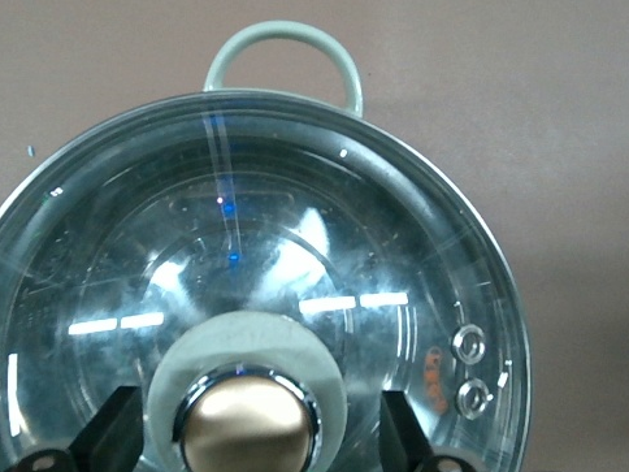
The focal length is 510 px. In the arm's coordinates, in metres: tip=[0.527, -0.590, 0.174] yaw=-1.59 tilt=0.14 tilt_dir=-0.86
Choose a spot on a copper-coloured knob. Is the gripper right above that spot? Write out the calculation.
Copper-coloured knob: at (244, 437)
Going straight down, the gripper lands at: (261, 424)
Offset right in the image ≈ -0.006 m
Offset up in the image ≈ 0.002 m
Image right, in the arm's axes = (cos(yaw), sin(yaw)) = (cos(-1.59), sin(-1.59)) = (-0.019, -1.000)
Image up, in the arm's axes = (-sin(yaw), cos(yaw)) = (1.000, -0.019)
Move = offset right * image right + offset up * image up = -0.006 * (-0.019, -1.000) + 0.002 * (1.000, -0.019) = (0.002, 0.006) m
New position = tip + move = (0.527, -0.590) + (0.002, 0.006) = (0.529, -0.584) m
Length of the move = sqrt(0.002^2 + 0.006^2) = 0.006 m
Lined up (within 0.02 m)? 0.006 < 0.02, so yes
